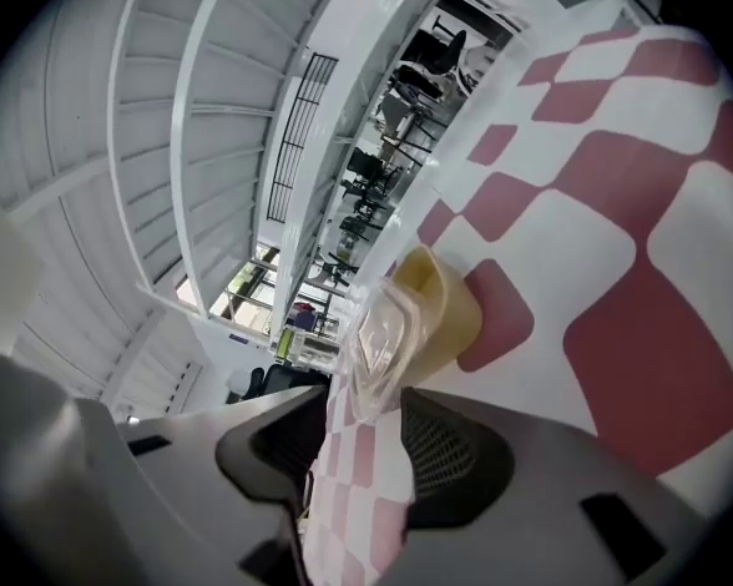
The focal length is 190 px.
Q: What's the z-distance of the tub at (x=450, y=307) from the camera? Answer in centimetres. It may not be in the frame, in which case answer 'can't see it'.
A: 11.5
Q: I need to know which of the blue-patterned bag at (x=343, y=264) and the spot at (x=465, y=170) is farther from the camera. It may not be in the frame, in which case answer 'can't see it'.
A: can't see it
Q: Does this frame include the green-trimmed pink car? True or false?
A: false
